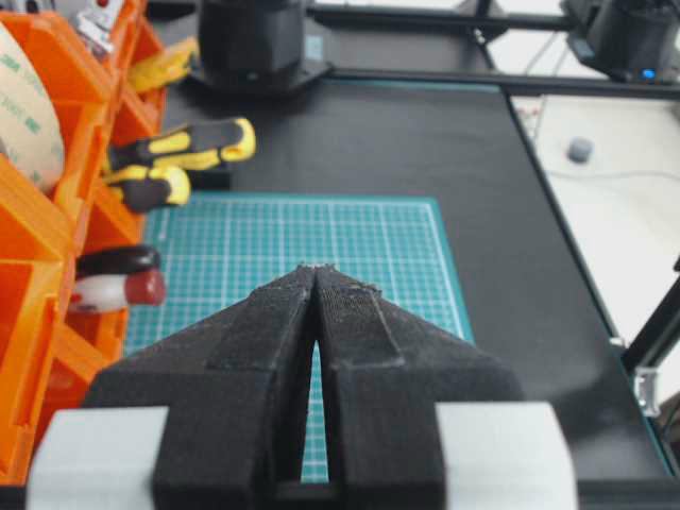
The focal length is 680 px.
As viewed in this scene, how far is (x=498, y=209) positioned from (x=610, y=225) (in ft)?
4.168

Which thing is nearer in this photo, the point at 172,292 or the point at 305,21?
the point at 172,292

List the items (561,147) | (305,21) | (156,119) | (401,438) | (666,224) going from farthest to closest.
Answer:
(561,147), (666,224), (305,21), (156,119), (401,438)

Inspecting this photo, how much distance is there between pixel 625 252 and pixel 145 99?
60.31 inches

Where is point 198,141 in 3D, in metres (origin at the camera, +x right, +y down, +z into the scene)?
(-0.080, -0.068, 0.421)

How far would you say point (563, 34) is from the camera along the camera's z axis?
39.67 inches

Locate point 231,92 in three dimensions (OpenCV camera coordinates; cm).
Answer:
(-10.6, -17.5, 74.7)

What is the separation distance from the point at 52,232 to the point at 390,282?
0.380 metres

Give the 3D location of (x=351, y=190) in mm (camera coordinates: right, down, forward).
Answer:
(24, -60, 674)

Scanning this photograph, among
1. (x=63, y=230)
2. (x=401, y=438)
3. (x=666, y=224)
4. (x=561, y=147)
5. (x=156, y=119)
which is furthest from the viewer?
(x=561, y=147)

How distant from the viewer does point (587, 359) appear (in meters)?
0.554

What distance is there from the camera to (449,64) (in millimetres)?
874

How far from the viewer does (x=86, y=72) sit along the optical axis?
1.028 feet

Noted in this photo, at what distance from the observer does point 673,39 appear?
837 millimetres

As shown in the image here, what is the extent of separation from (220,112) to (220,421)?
0.709 metres

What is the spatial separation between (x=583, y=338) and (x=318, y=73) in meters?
0.419

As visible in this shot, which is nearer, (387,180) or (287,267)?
(287,267)

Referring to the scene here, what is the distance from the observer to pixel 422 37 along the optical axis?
0.917 metres

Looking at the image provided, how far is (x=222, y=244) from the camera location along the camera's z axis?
1.985ft

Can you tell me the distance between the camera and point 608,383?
0.540 meters

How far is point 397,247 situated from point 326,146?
160mm

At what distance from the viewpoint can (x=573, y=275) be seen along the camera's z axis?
0.621m

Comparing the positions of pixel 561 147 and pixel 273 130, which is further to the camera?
pixel 561 147
